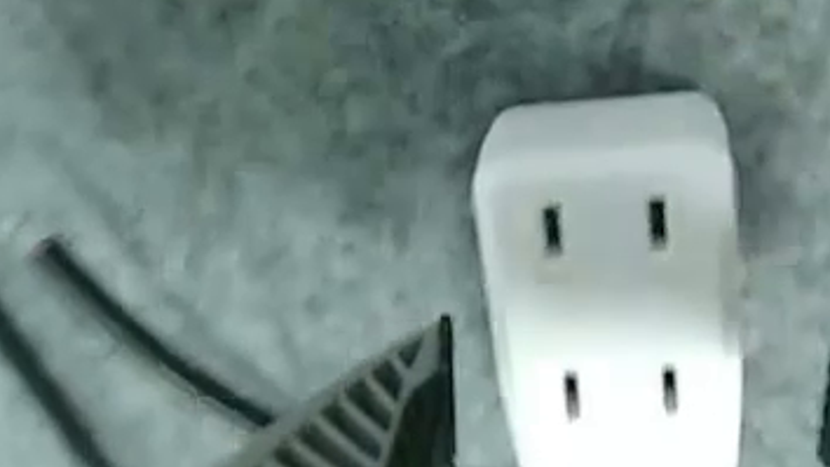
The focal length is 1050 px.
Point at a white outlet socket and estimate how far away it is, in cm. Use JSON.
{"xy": [608, 299], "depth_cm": 12.1}
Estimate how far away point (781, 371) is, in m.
0.148
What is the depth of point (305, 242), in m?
0.148
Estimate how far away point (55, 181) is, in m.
0.150
